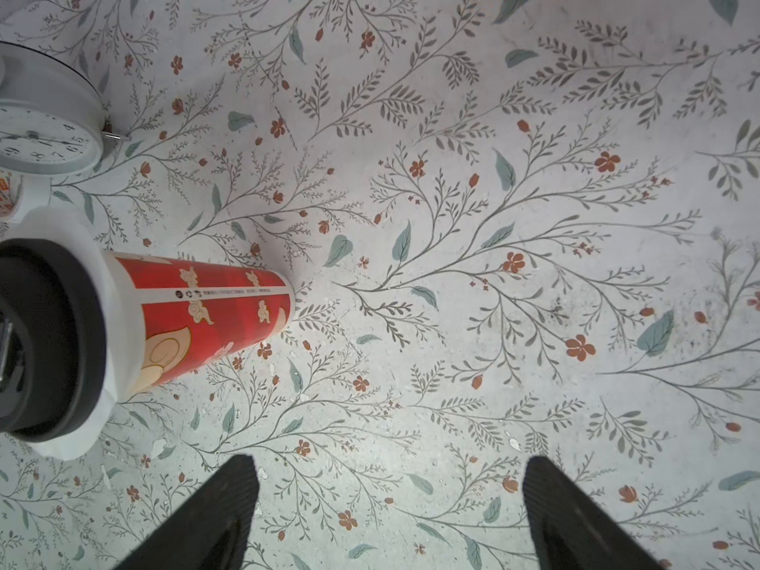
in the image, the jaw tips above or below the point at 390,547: Above
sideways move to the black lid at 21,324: Left by 150 millimetres
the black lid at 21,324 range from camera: 133 millimetres
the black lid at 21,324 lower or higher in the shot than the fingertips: Higher
